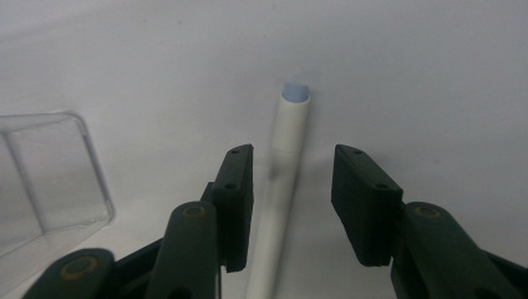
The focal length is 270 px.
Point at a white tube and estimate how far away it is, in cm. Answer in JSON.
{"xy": [294, 102], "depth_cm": 11.1}
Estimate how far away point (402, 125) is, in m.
0.118
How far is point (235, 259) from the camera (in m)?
0.073
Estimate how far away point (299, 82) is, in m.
0.119
